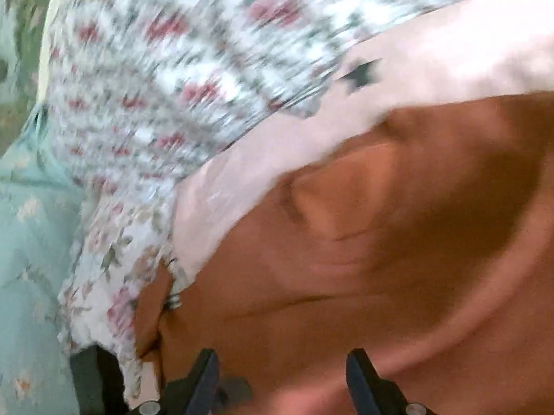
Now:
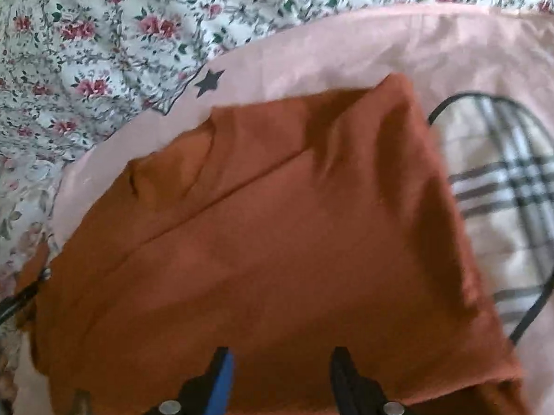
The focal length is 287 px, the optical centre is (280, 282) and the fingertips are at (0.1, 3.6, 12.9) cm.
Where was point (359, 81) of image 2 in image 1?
[553, 83]
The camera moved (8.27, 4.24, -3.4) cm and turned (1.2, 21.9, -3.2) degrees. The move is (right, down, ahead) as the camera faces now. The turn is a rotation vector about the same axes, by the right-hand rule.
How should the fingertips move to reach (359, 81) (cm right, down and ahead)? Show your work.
Same point in image 1: (553, 83)
Lens distortion: too large to triangulate
Estimated depth ≈ 19.5 cm
Right of the camera ≈ 6.8 cm
Down from the camera ≈ -17.2 cm
From the fingertips = (right, down, depth) − fingertips = (6.8, -17.2, 19.5) − (0.1, 3.6, 12.9) = (6.7, -20.8, 6.6) cm
Would the fingertips close on that exact spot? no
